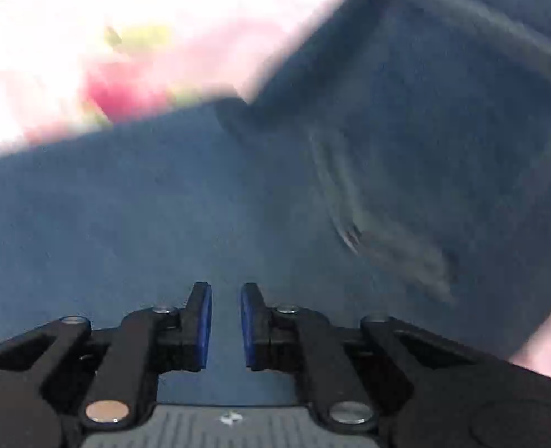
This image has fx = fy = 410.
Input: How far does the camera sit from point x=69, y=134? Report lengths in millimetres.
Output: approximately 228 millimetres
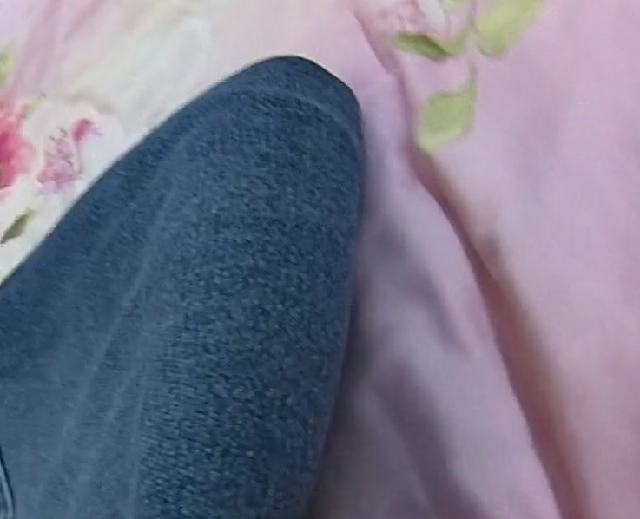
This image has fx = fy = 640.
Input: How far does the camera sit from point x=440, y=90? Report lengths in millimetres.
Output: approximately 193 millimetres
